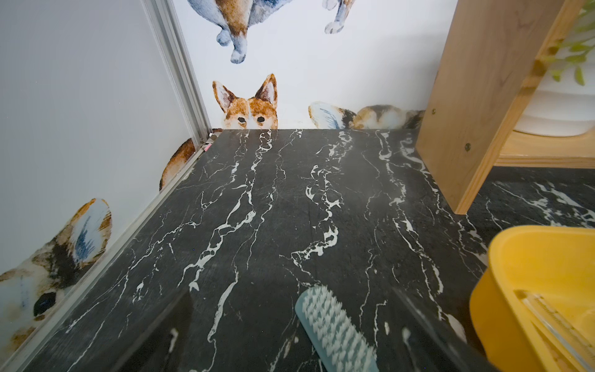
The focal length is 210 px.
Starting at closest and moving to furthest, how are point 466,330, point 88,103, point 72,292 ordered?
point 466,330 → point 72,292 → point 88,103

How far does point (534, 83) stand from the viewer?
16.4 cm

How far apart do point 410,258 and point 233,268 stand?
184 mm

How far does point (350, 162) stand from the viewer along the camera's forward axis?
350 millimetres

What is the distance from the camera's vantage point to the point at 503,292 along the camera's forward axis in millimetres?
123

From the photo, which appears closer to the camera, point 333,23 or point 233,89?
point 333,23

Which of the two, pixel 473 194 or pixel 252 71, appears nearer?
pixel 473 194

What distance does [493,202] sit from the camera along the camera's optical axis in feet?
0.85

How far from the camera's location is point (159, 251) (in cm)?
24.3

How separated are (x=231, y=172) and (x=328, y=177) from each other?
164 millimetres

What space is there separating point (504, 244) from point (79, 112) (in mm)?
457

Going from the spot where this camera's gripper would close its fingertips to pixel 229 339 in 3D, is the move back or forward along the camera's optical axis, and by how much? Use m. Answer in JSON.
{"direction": "forward", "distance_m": 0.075}

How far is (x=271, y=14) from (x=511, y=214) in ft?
1.48

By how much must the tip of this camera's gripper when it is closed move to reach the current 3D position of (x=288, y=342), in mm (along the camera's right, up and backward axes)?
(-1, -69, -71)

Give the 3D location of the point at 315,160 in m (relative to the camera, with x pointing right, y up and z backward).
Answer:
(0.043, 0.036, -0.363)

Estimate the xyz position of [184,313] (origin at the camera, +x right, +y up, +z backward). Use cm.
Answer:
(-3.9, -4.5, -7.6)

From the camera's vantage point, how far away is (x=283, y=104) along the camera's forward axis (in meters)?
0.46

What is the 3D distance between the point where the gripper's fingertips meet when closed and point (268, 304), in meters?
0.11

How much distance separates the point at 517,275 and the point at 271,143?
366 millimetres

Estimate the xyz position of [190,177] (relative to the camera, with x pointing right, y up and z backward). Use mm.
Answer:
(-170, 8, -354)

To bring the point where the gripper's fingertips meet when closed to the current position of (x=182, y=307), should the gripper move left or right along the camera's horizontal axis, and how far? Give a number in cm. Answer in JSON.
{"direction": "left", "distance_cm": 4.0}

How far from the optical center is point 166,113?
1.340 ft

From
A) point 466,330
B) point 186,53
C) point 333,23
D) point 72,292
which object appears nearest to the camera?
point 466,330

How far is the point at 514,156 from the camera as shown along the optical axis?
19.9cm

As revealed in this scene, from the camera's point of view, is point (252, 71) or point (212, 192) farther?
point (252, 71)

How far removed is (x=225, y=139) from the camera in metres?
0.45

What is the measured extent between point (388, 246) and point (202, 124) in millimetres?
455
